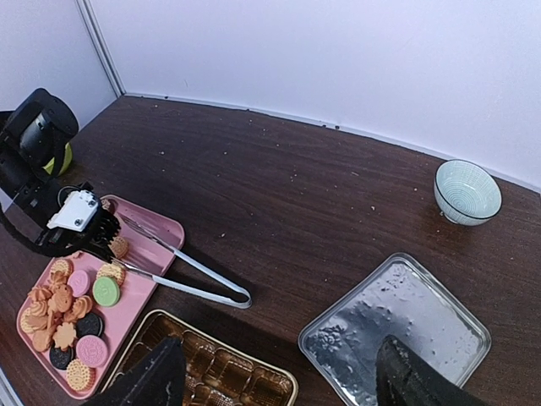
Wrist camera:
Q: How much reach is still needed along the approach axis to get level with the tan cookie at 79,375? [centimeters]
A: 8.9 cm
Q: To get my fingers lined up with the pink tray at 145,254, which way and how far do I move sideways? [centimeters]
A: 19.5 cm left
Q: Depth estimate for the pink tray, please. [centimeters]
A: 39.5 cm
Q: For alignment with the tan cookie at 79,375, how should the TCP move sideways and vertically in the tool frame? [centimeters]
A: 25.9 cm left / 23.1 cm down
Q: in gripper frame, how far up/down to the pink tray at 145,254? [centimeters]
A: 14.4 cm down
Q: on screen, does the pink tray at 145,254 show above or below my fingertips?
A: above
